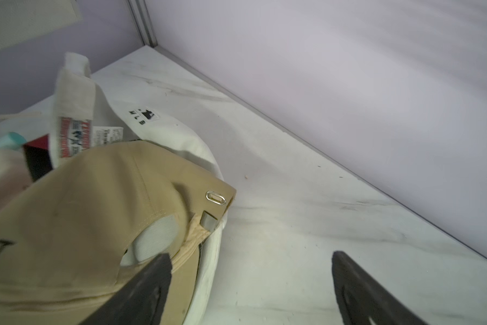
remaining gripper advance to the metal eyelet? 10.0 centimetres.
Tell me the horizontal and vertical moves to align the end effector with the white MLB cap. Left: 10.0 centimetres / up: 1.1 centimetres.
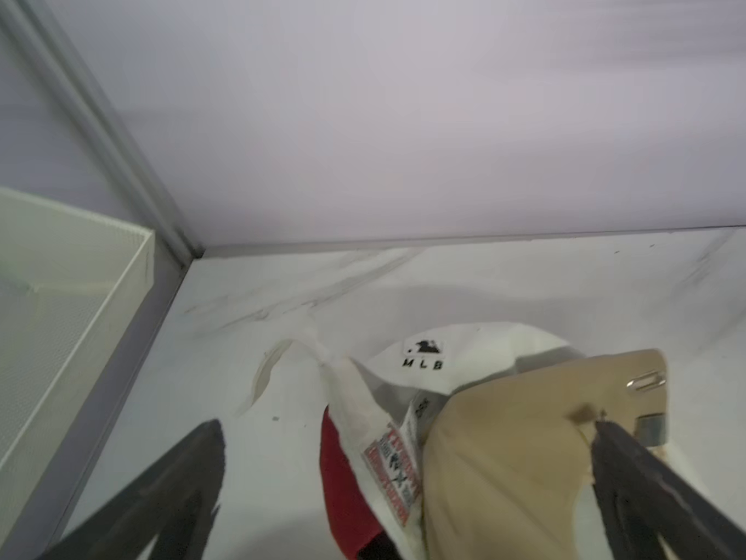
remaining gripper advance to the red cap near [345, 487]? 5.8 centimetres.
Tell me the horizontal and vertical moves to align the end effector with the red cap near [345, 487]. Left: 3.6 centimetres / down: 11.6 centimetres.
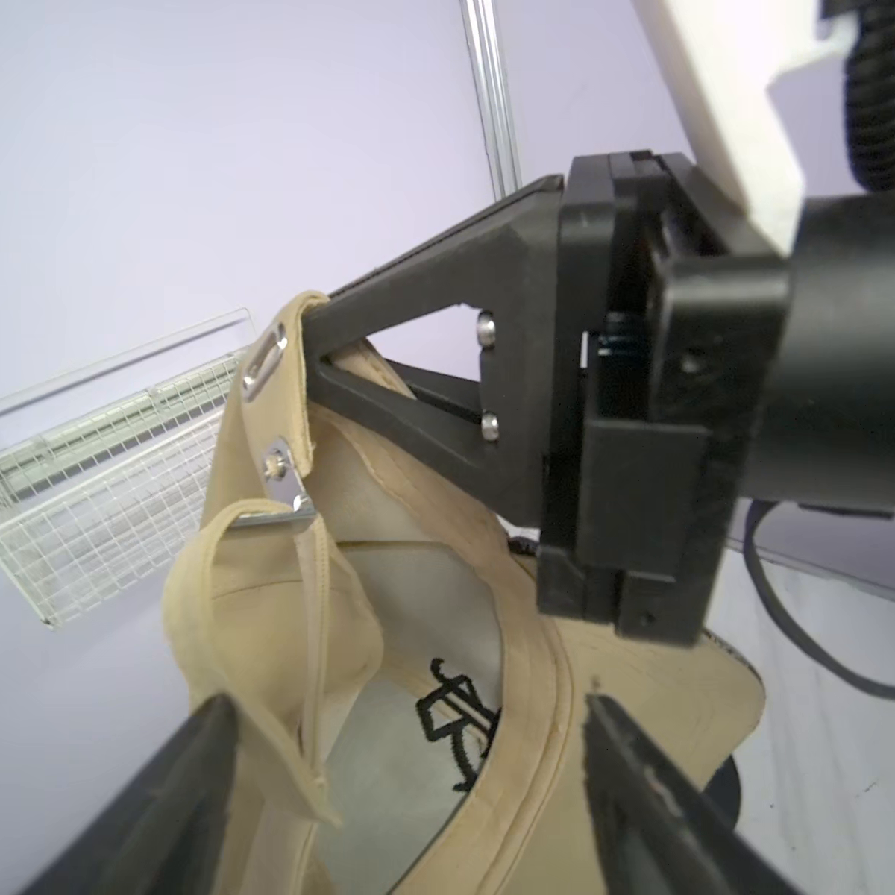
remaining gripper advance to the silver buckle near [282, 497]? 3.6 centimetres.
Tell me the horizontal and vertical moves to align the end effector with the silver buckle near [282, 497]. Left: 3.1 centimetres / up: 2.5 centimetres.
